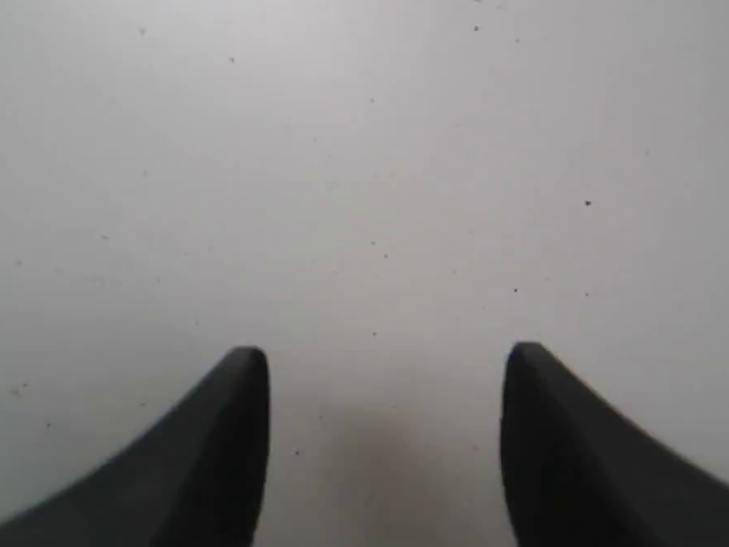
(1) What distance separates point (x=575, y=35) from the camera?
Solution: 19.3 cm, roughly.
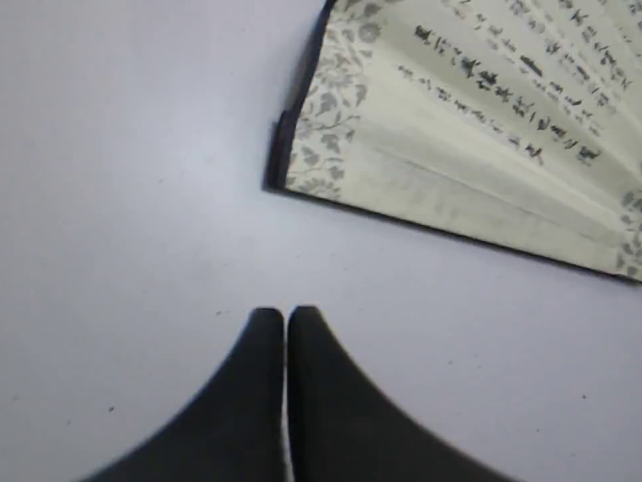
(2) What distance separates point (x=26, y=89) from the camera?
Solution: 20.1 cm, roughly.
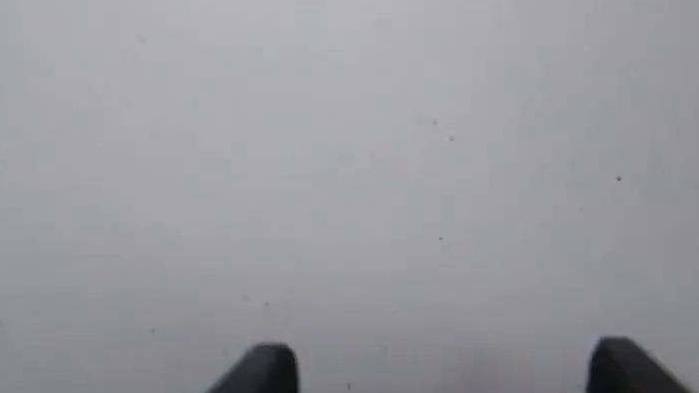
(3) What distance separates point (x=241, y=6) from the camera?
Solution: 18.4 cm, roughly.
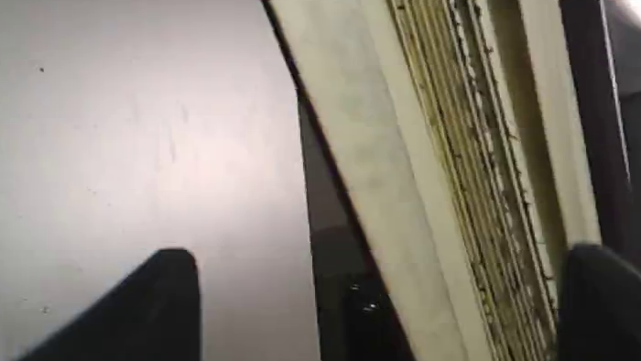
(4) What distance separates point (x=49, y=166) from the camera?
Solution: 32.3 cm, roughly.
